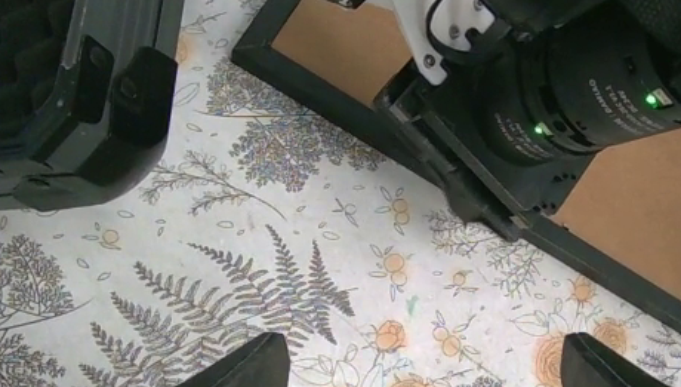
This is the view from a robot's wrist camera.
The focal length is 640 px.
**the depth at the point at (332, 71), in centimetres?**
41 cm

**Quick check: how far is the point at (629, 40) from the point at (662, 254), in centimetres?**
27 cm

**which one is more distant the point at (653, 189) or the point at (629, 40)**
the point at (653, 189)

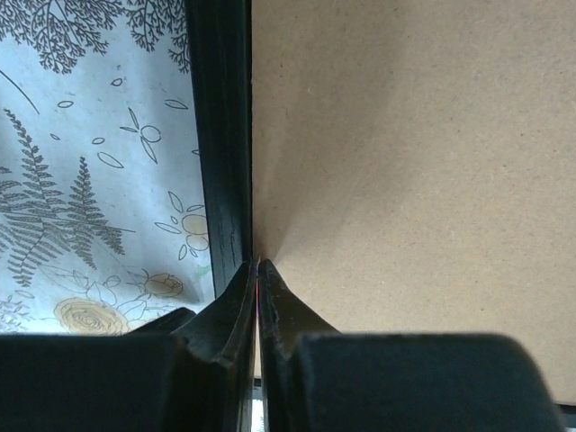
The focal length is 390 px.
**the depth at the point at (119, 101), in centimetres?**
12 cm

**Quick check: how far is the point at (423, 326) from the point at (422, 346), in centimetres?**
16 cm

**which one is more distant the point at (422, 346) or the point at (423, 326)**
the point at (423, 326)

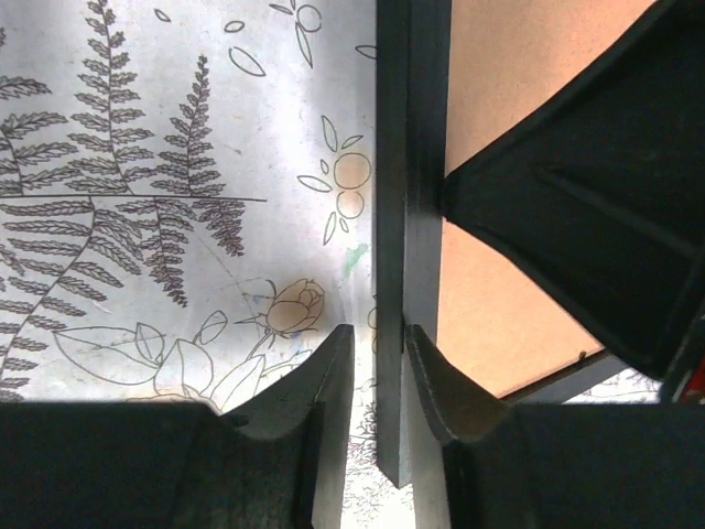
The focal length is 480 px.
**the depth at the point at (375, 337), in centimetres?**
16 cm

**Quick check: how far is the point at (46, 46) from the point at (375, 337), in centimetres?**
12 cm

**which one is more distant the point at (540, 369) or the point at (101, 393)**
the point at (540, 369)

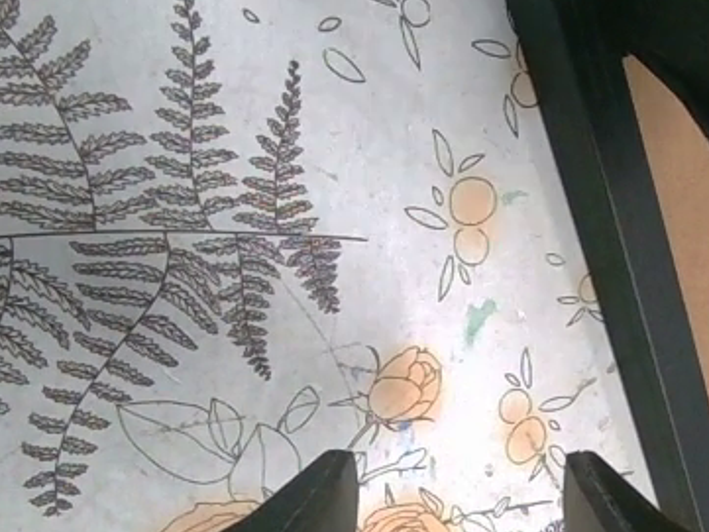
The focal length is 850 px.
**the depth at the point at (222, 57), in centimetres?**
16 cm

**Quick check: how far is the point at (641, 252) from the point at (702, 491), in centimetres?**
7 cm

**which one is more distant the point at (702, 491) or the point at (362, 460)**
the point at (702, 491)

